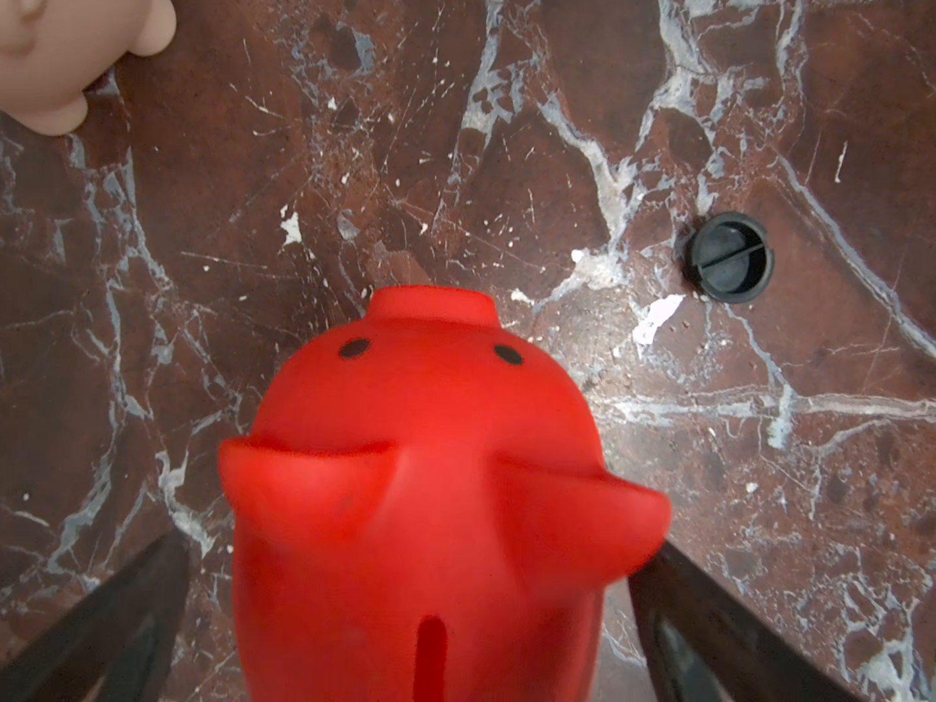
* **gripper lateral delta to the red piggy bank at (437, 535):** 0.6 centimetres right
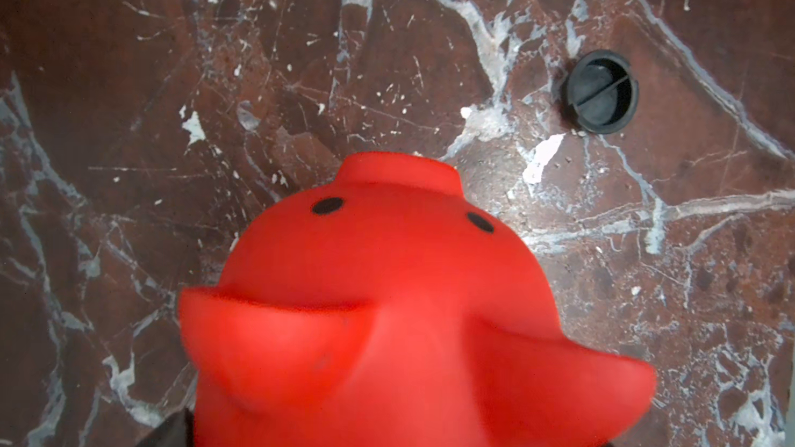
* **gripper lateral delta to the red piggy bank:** 0.5 centimetres right
